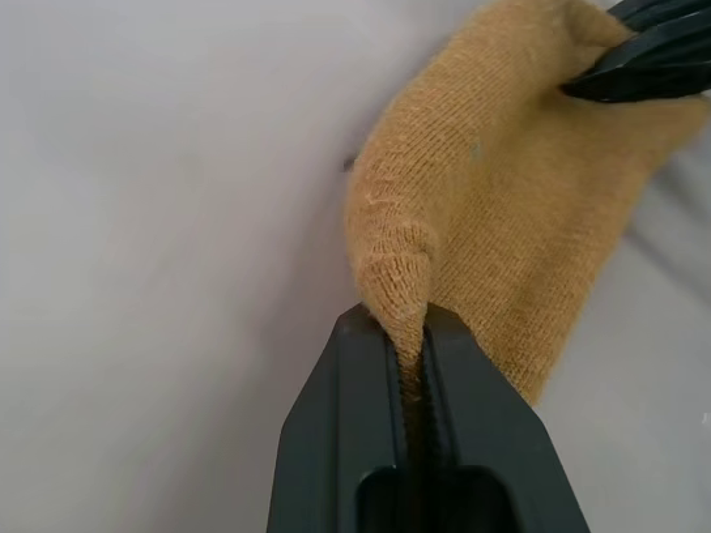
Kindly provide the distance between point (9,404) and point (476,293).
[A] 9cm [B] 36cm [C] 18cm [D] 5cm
A
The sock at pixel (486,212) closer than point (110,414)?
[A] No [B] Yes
A
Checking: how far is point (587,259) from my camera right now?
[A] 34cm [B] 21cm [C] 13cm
C
